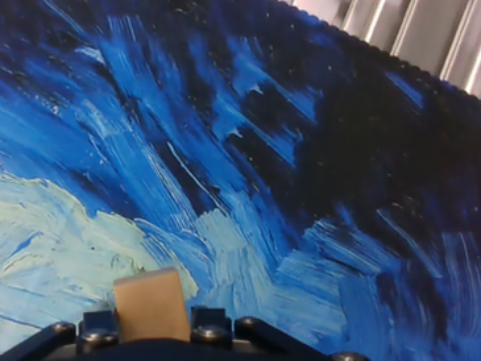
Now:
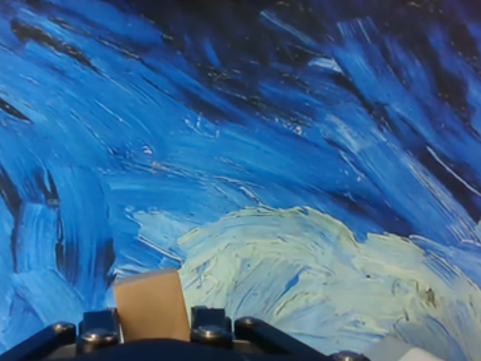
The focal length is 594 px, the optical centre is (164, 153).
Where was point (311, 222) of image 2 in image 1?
[50, 194]
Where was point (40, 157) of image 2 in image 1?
out of view
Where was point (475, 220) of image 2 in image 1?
[197, 213]
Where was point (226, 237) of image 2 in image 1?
out of view
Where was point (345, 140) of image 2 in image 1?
[96, 125]
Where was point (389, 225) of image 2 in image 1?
[117, 207]
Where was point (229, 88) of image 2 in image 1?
out of view
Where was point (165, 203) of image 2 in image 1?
out of view
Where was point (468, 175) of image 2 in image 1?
[199, 173]
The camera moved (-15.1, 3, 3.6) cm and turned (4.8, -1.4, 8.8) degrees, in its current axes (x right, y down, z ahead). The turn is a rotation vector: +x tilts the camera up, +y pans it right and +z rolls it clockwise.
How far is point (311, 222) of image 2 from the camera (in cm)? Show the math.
Match in image 1: (50, 194)
Lens distortion: small
With the camera's turn undone = (50, 194) rotated by (-4.8, 1.4, -8.8) degrees = (75, 260)
Shift in x = 75 - 311 = -236 px
Pixels from centre = 75 - 164 = -89 px
Depth = (focal length * move right - pixels from centre * move ahead) / shift = (594 * (-15.1) - (-89) * 3.6) / (-236) = (-8969.4 - (-320.4)) / (-236) = -8649 / (-236) = 36.6 cm
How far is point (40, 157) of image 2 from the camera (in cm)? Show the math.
Match in image 1: out of view, so can't triangulate
Depth by eye ~ 37.0 cm
